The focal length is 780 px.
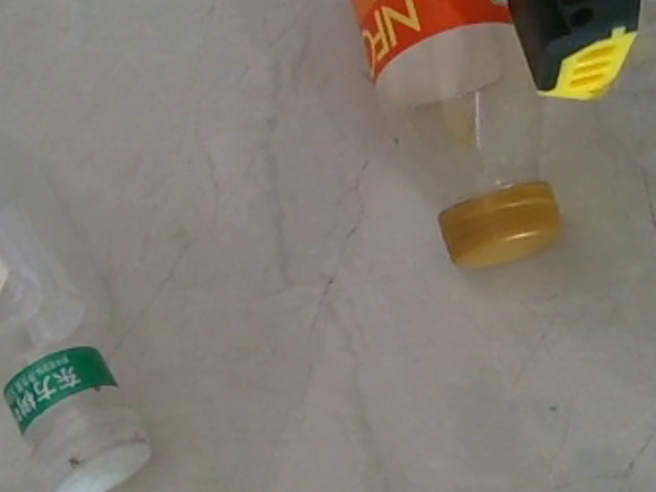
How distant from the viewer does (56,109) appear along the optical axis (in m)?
0.379

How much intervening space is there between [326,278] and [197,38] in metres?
0.136

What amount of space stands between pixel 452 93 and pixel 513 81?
0.141 ft

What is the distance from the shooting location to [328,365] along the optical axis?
29.9cm

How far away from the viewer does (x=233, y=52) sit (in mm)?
355

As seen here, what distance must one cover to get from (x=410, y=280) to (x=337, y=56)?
107mm

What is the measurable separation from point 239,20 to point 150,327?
0.146 metres

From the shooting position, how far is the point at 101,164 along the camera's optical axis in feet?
1.184

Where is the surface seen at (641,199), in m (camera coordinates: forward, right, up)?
(0.280, 0.114, 0.017)

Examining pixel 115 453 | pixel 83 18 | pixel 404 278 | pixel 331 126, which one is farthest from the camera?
pixel 83 18

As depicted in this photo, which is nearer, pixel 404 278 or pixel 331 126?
pixel 404 278

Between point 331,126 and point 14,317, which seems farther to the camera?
point 331,126

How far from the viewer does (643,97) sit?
28.9 centimetres

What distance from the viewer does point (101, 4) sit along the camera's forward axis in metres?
0.388

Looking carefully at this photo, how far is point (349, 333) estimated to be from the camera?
11.82 inches

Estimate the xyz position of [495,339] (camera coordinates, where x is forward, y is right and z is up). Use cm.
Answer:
(28.2, 6.1, -3.4)

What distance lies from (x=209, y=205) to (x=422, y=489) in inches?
5.84

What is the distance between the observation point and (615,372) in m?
0.266

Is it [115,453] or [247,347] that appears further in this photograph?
[247,347]

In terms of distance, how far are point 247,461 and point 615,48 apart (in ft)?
0.644

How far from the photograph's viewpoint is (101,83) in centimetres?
37.5

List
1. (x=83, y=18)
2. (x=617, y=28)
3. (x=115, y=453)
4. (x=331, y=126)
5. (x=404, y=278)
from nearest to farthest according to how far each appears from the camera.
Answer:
(x=617, y=28) < (x=115, y=453) < (x=404, y=278) < (x=331, y=126) < (x=83, y=18)

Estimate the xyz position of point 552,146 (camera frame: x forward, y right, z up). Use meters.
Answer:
(0.295, 0.086, 0.038)
